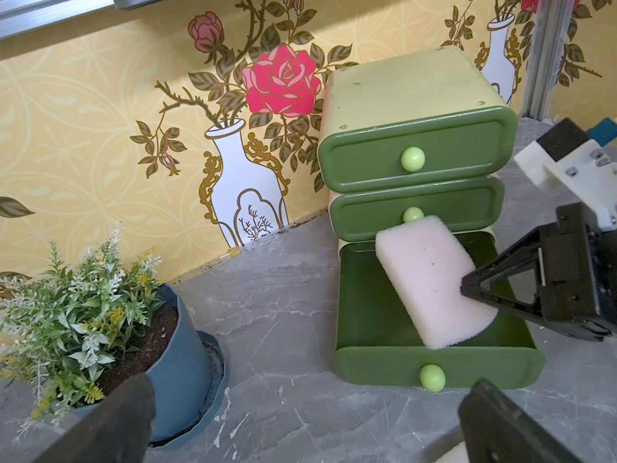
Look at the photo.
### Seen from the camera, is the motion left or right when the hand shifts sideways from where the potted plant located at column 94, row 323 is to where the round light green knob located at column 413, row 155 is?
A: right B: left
A

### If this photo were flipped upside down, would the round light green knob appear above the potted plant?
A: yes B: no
B

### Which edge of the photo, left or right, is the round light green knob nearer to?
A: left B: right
B

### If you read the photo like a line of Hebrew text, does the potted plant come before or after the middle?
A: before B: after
B

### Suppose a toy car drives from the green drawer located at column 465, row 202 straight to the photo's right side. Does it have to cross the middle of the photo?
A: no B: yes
A

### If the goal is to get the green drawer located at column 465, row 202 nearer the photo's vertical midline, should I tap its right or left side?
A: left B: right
B

